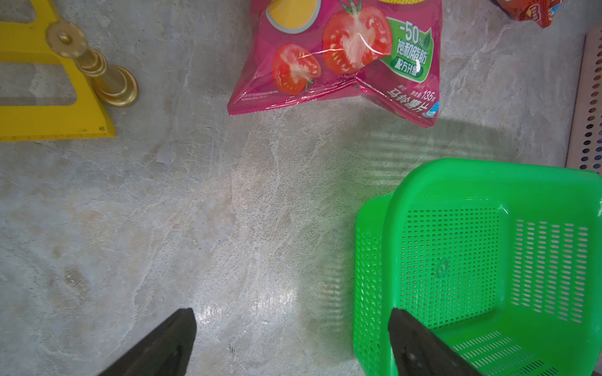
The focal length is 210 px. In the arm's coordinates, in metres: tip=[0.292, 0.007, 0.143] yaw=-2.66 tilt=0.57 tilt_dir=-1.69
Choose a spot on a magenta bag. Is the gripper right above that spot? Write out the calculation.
Magenta bag: pixel (331, 49)
Going straight down, the gripper lands at: (250, 247)
Gap right in the picture ≈ 0.045 m
Gap up in the picture ≈ 0.149 m
Picture right, in the arm's axes = (cos(yaw), sin(yaw)) = (cos(-2.66), sin(-2.66)) = (-0.886, -0.463)
Picture up, in the arm's axes = (-sin(yaw), cos(yaw)) = (0.463, -0.886)
Move = gap right * picture right + gap up * picture up = 0.045 * (-0.886, -0.463) + 0.149 * (0.463, -0.886) = (0.029, -0.153) m
Goal = tip + move = (0.292, 0.007) + (0.029, -0.153) = (0.321, -0.146) m
Distance to move = sqrt(0.029^2 + (-0.153)^2) = 0.156 m
Lined up (within 0.02 m)? 0.156 >= 0.02, so no
